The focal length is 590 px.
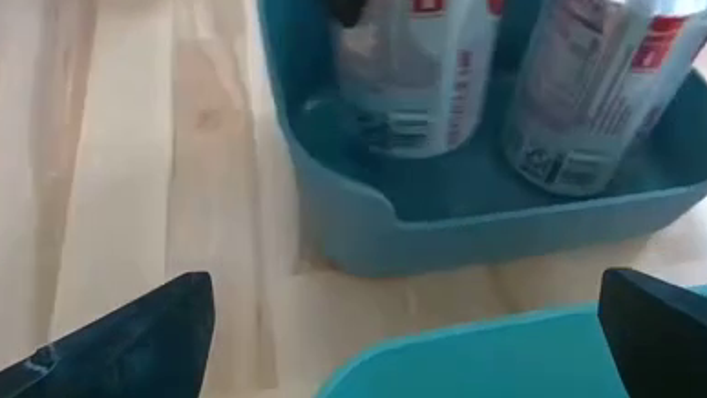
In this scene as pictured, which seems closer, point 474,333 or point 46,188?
point 474,333

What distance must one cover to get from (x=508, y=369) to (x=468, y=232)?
6.2 cm

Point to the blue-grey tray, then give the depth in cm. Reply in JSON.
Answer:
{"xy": [552, 214], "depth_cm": 22.5}

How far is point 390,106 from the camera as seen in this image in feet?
0.805

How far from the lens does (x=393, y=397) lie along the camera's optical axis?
171mm

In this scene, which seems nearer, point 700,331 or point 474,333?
point 700,331

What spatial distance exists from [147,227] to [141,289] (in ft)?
0.104

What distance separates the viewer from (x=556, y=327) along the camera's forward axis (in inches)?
6.55

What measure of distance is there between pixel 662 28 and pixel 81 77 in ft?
0.927

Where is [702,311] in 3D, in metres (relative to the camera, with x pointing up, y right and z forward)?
(-0.016, 0.051, 0.084)

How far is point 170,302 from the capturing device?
0.090 m

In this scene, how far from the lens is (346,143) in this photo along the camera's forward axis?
303 mm

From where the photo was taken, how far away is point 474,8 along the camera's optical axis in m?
0.211

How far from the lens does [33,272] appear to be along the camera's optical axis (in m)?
0.251

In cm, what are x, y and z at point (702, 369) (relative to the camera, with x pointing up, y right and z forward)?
(-2.3, 4.8, 7.9)

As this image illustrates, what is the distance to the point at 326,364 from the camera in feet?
0.767

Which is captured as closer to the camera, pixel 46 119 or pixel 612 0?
pixel 612 0
